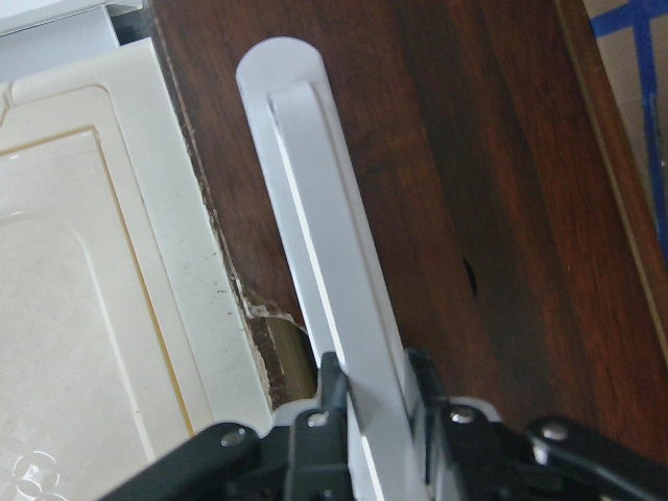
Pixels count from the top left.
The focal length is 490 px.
Question: the depth at the spot at x=505, y=293? Answer in centimetres. Round it.
Answer: 24 cm.

Question: Is the spot at x=615, y=60 more in the foreground than the white handle at pixel x=312, y=209?
Answer: No.

Question: What's the distance from my viewpoint to the spot at x=38, y=450? Answer in centimetres. Round it.
Answer: 23 cm.

Question: Give me the depth of the spot at x=438, y=179. Answer in centimetres. Round it.
Answer: 24 cm.

Question: What is the Euclidean distance between the spot at x=615, y=60 and the white handle at pixel x=312, y=209? Answer in centimetres. Round it.
Answer: 18 cm.

Question: The spot at x=505, y=293 and the spot at x=162, y=471: distance? Answer in centimetres. Round it.
Answer: 18 cm.

